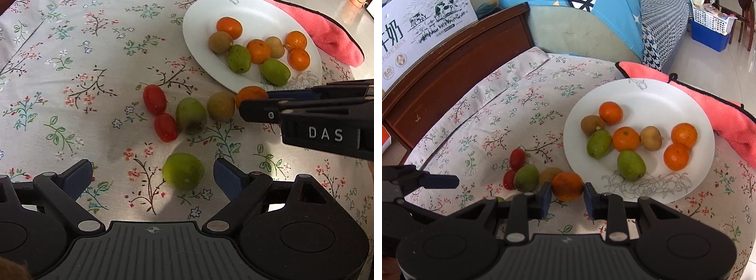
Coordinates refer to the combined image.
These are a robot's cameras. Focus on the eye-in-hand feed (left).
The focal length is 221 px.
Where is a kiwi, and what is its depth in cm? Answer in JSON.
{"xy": [221, 105], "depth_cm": 19.4}
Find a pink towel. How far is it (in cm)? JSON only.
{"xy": [327, 35], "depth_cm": 27.2}
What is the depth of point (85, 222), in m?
0.061
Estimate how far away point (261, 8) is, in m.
0.292
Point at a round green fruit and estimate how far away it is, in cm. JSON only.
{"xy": [183, 171], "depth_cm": 16.2}
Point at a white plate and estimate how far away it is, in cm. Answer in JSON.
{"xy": [254, 6], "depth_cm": 29.3}
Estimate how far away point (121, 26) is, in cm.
28.1
